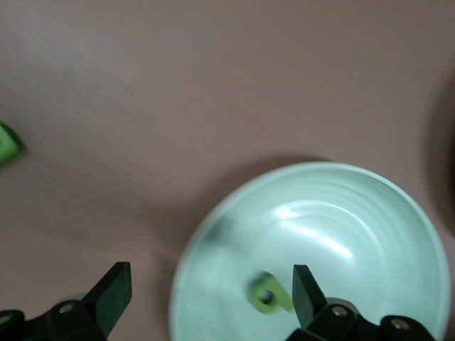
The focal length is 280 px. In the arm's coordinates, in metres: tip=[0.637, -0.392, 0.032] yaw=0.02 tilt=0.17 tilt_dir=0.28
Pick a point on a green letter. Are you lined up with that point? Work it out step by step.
Green letter: at (269, 293)
Where the gripper would land: (209, 263)
Error right in the image ≈ 0.045 m
Error up in the image ≈ -0.029 m
Image right, in the arm's axes = (cos(yaw), sin(yaw)) = (cos(0.02), sin(0.02)) = (1.000, 0.020)
Image up, in the arm's axes = (-sin(yaw), cos(yaw)) = (-0.020, 1.000)
Move = error right × image right + error up × image up = 0.045 × (1.000, 0.020) + (-0.029) × (-0.020, 1.000) = (0.046, -0.028) m
Goal = tip + move = (0.637, -0.392) + (0.046, -0.028) = (0.683, -0.420) m
Length of the move = √(0.046² + (-0.028)²) = 0.054 m
Lined up (within 0.02 m)? 0.054 ≥ 0.02, so no
